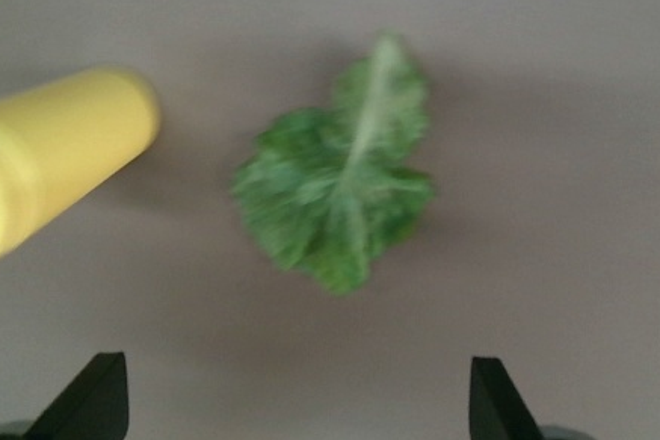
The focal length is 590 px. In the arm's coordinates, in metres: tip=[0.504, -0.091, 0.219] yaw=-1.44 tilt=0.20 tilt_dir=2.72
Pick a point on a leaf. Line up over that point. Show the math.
Leaf: pixel (326, 194)
Where the gripper would land: (353, 170)
Error right in the image: about -0.016 m
Error up in the image: about -0.017 m
Image right, in the arm's axes = (cos(yaw), sin(yaw)) = (cos(-1.44), sin(-1.44)) = (0.130, -0.991)
Image up, in the arm's axes = (-sin(yaw), cos(yaw)) = (0.991, 0.130)
Move = error right * image right + error up * image up = -0.016 * (0.130, -0.991) + (-0.017) * (0.991, 0.130) = (-0.019, 0.014) m
Goal = tip + move = (0.504, -0.091) + (-0.019, 0.014) = (0.485, -0.077) m
Length of the move = sqrt((-0.019)^2 + 0.014^2) = 0.024 m
Lined up before the move (within 0.02 m)? 0.024 >= 0.02, so no
